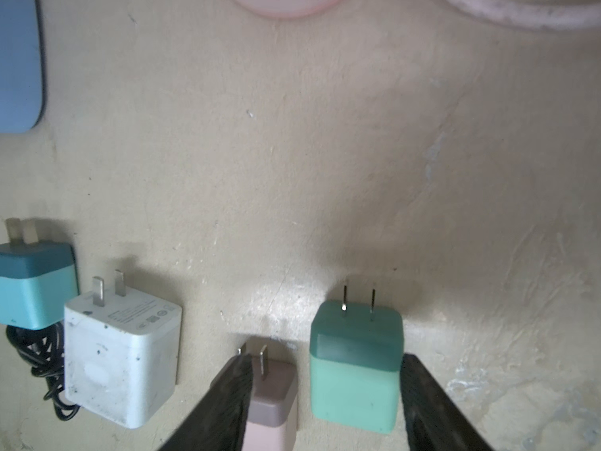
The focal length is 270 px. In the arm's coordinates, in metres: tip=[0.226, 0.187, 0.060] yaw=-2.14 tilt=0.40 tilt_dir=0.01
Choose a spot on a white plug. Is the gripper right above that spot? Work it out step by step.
White plug: at (120, 324)
Going straight down, the gripper lands at: (339, 340)
Offset right in the image ≈ -0.115 m
Offset up in the image ≈ -0.005 m, after correcting for the viewing angle (in raw pixels, the point is above the landing spot)
Image right, in the arm's axes = (cos(yaw), sin(yaw)) = (cos(-2.14), sin(-2.14)) = (-0.539, -0.842)
Image up, in the arm's axes = (-sin(yaw), cos(yaw)) = (0.842, -0.539)
Move = offset right × image right + offset up × image up = -0.115 × (-0.539, -0.842) + (-0.005) × (0.842, -0.539) = (0.058, 0.100) m
Goal = tip + move = (0.226, 0.187) + (0.058, 0.100) = (0.284, 0.287) m
Length of the move = √(0.058² + 0.100²) = 0.116 m
Lined up (within 0.02 m)? 0.116 ≥ 0.02, so no
